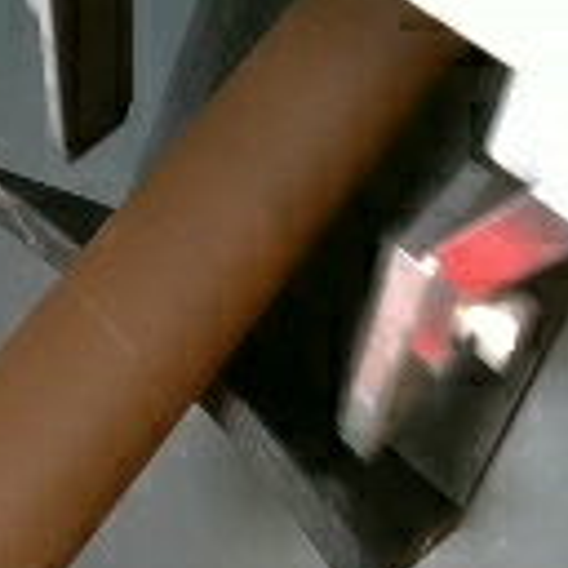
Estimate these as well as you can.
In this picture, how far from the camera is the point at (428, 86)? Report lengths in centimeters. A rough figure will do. 16 cm
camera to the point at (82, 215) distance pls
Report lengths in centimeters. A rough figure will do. 18 cm
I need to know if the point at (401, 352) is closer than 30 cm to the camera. yes
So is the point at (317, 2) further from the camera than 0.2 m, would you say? no
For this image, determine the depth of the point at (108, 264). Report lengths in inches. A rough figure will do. 5 in
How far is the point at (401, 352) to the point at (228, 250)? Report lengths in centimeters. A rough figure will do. 3 cm
